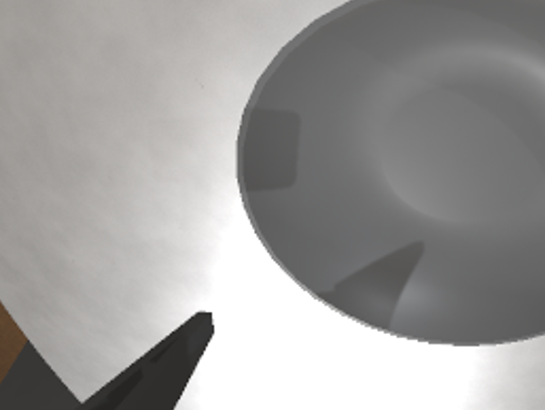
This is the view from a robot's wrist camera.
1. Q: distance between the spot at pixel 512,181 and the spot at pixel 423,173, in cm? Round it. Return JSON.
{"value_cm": 4}
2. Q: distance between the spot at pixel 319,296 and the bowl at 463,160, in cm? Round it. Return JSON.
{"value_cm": 9}
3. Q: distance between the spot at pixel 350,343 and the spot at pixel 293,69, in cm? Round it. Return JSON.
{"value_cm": 21}
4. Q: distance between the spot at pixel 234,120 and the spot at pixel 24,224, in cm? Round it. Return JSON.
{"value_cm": 23}
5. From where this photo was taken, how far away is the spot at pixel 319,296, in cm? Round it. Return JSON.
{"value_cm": 24}
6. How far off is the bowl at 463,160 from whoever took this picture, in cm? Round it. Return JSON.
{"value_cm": 21}
